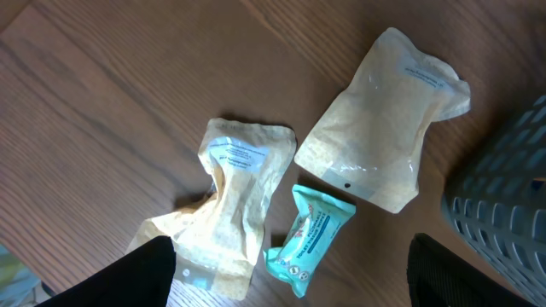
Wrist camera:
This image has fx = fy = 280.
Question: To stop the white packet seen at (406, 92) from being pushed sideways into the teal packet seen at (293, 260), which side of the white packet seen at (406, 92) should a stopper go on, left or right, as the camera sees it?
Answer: left

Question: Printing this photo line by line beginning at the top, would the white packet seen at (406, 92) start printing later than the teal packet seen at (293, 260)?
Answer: no

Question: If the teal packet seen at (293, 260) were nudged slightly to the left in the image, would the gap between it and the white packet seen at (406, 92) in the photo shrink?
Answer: no

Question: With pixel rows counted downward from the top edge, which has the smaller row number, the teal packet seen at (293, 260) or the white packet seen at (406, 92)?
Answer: the white packet

